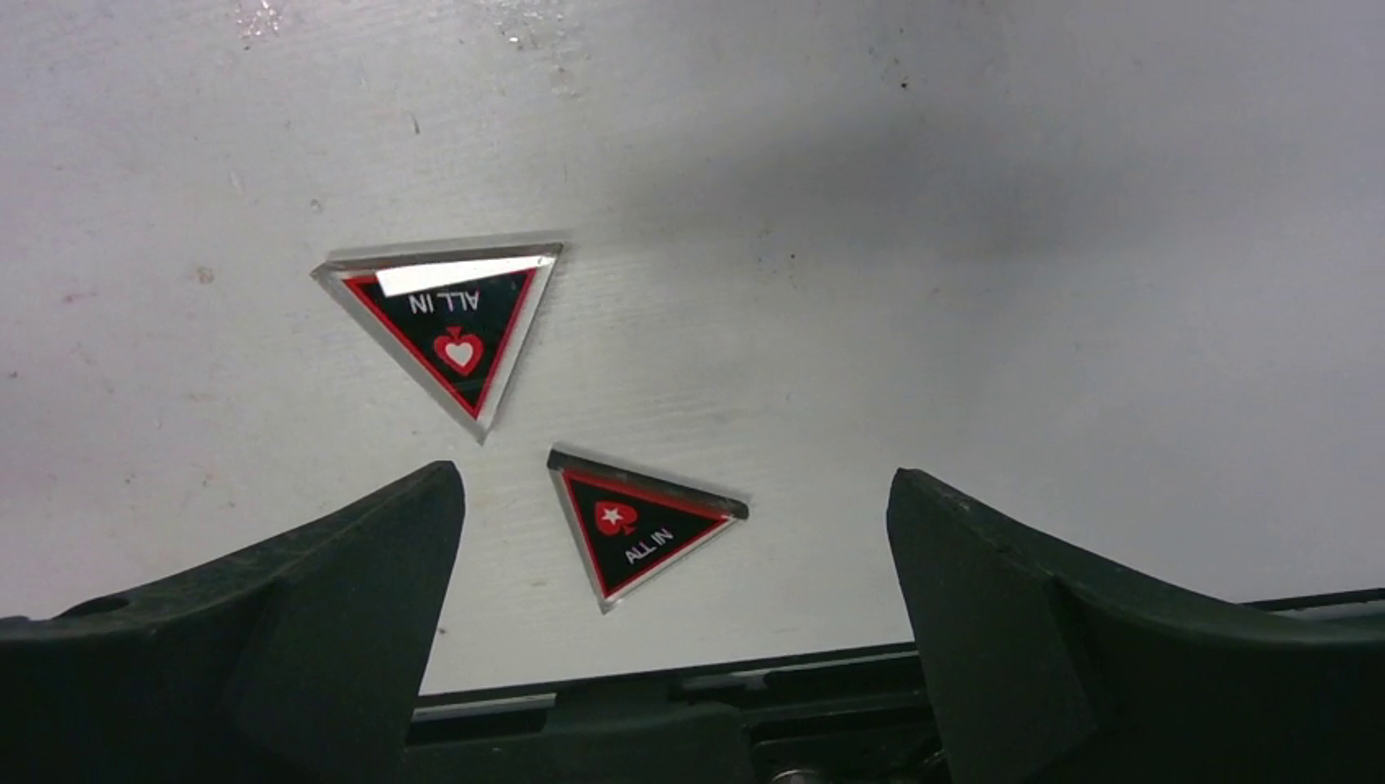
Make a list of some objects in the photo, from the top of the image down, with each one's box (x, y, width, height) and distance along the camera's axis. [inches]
1. black triangular all-in button: [315, 243, 245, 196]; 8.1 in
2. black triangular all-in button: [549, 451, 199, 158]; 9.7 in

